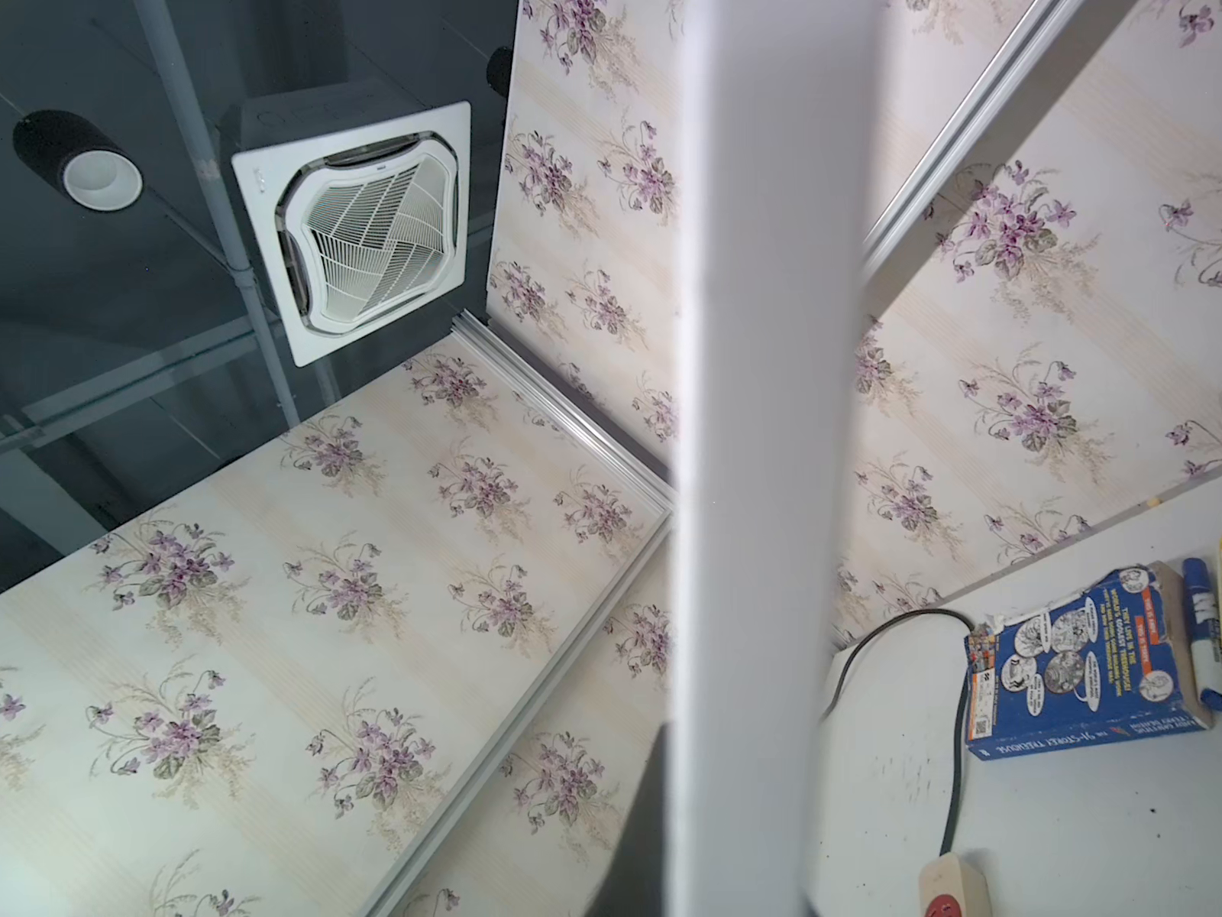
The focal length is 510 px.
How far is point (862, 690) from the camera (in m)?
0.78
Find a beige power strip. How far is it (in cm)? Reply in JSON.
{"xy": [952, 883], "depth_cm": 41.5}
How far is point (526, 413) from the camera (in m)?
0.99
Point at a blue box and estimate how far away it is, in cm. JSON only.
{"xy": [1084, 670], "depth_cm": 44.0}
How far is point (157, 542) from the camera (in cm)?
66.5
